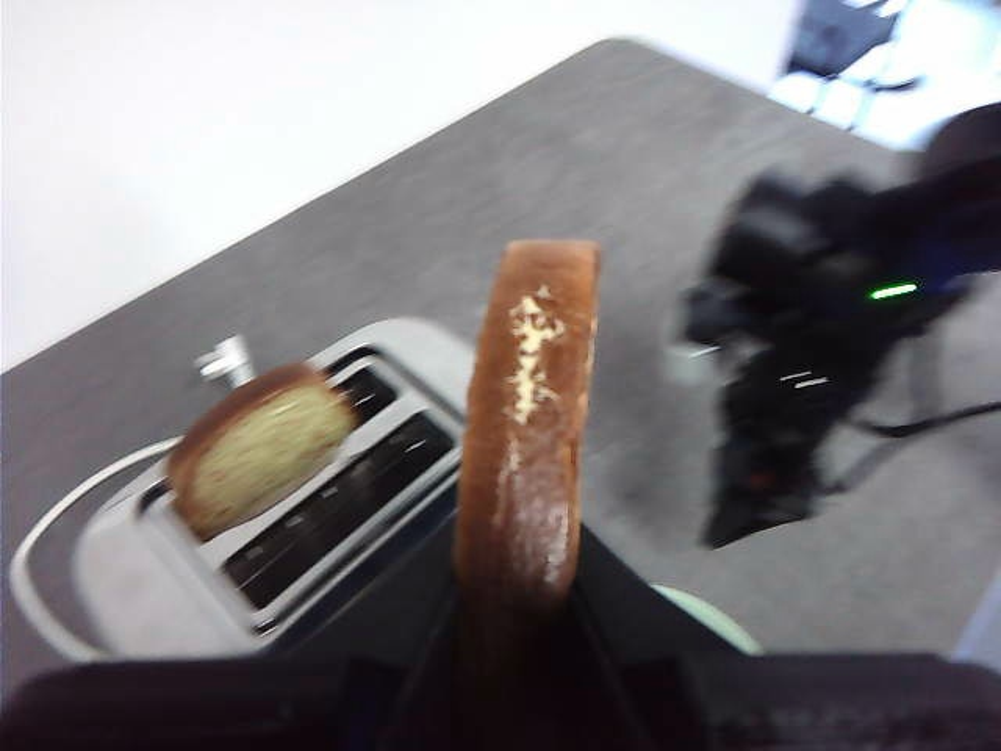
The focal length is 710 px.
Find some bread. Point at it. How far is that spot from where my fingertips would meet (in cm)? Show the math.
Where the fingertips would meet: at (517, 547), depth ≈ 12.3 cm
Bread: at (269, 437), depth ≈ 39.8 cm
Ahead = object depth - fingertip depth = 39.8 - 12.3 = 27.5 cm
Right of the fingertips ≈ -13.6 cm
Down from the fingertips ≈ 0.4 cm
Straight-line distance = √(ahead² + right² + down²) = √(27.5² + (-13.6)² + 0.4²) = 30.7 cm
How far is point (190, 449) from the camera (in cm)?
37.1
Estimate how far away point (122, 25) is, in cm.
60.1
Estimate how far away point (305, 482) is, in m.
0.407
